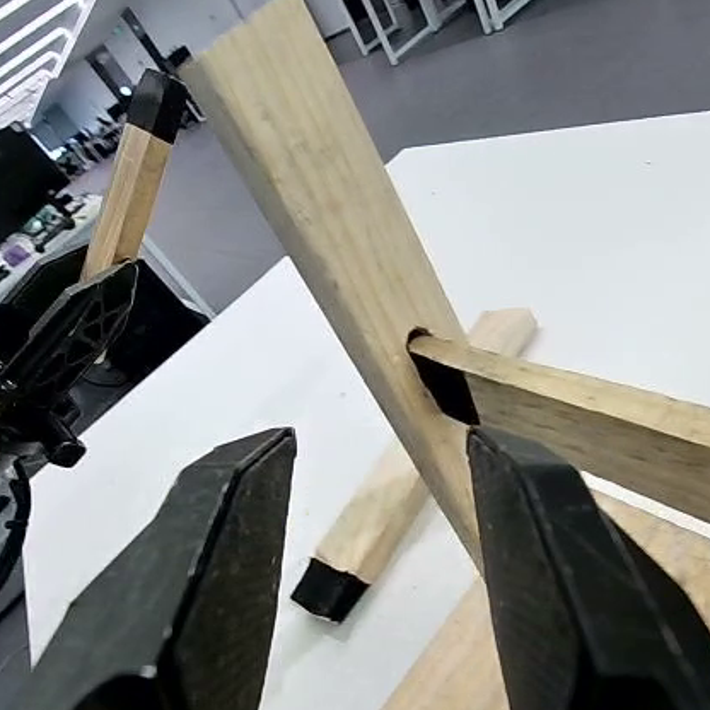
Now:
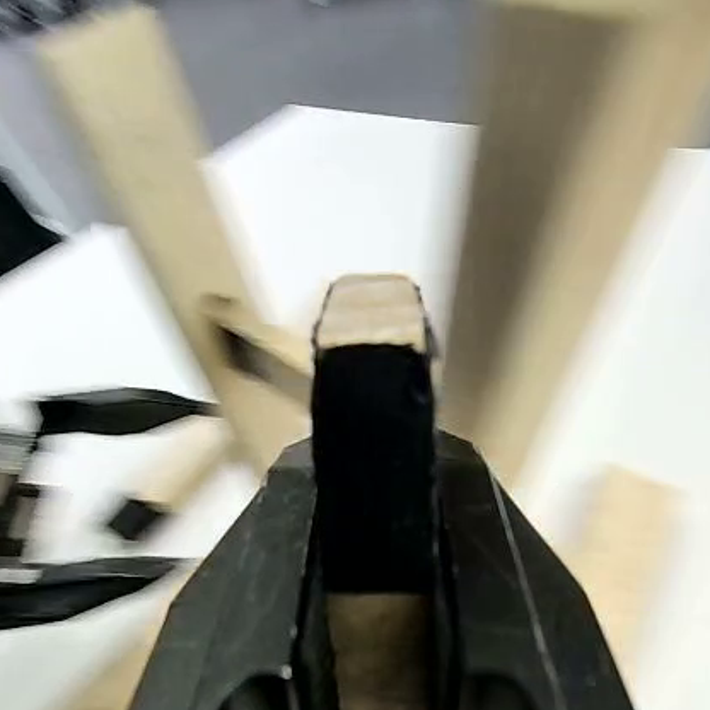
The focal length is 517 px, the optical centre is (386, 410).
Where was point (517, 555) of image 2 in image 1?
on the gripper
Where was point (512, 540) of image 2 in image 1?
on the gripper
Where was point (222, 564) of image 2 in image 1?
on the gripper
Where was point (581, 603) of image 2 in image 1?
on the gripper
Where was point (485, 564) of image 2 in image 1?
on the gripper
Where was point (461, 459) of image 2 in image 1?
on the gripper
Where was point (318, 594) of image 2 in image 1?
on the gripper
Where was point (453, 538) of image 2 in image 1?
on the gripper
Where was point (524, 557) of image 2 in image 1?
on the gripper
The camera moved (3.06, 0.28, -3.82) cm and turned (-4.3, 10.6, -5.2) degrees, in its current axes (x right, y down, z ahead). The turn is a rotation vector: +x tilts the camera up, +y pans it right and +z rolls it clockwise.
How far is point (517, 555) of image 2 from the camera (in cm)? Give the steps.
In image 1: it moves with the camera, so can't triangulate
Depth ~ 6.4 cm
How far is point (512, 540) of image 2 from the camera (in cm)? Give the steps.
In image 1: it moves with the camera, so can't triangulate
Depth ~ 6.6 cm
